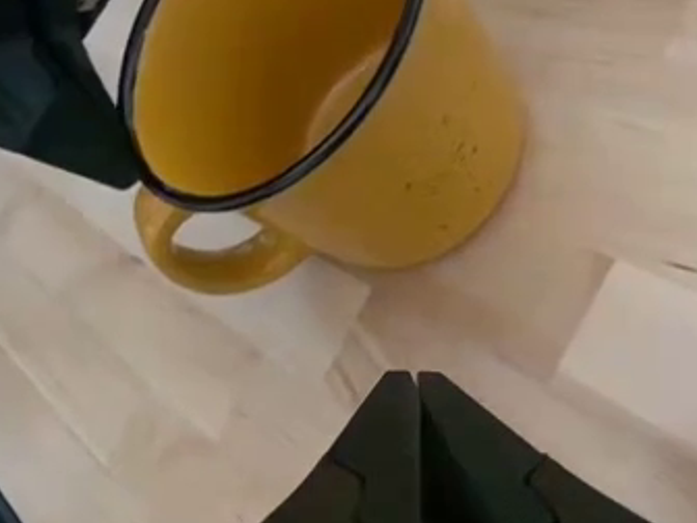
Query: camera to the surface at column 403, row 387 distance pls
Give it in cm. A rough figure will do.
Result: Roughly 10 cm.
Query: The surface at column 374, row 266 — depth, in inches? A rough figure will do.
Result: Depth: 10 in.
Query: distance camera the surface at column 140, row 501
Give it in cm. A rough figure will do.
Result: About 30 cm.
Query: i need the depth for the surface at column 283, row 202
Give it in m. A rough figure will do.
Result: I'd say 0.17 m.
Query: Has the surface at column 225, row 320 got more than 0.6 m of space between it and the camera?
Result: No
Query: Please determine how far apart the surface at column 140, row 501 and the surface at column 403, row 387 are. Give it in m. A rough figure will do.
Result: About 0.24 m, straight-line.
